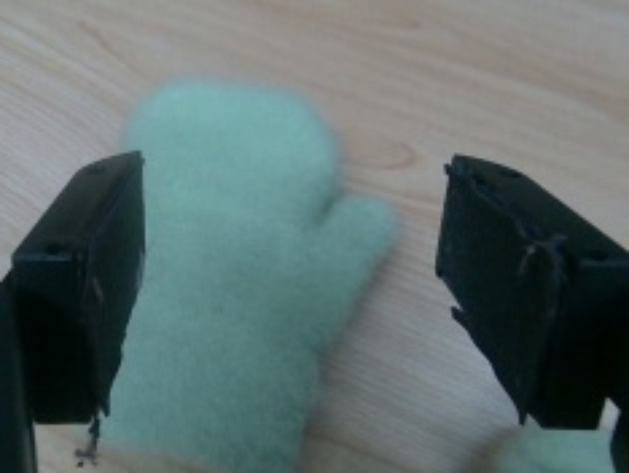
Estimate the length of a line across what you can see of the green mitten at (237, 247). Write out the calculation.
Real size ~ 10.6 cm
Endpoints: (168, 454), (289, 97)
Size in pixels = sqrt((289 - 168)**2 + (454 - 97)**2) = 377 px
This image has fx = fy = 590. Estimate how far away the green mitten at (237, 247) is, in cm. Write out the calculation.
Distance = focal length * real size / size in pixels = 590 * 10.6 / 377 = 16.6 cm
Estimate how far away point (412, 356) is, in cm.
16.7
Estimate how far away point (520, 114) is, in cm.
21.3
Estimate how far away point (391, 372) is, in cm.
16.4
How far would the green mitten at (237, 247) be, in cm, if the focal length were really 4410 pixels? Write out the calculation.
Distance = focal length * real size / size in pixels = 4410 * 10.6 / 377 = 124.0 cm
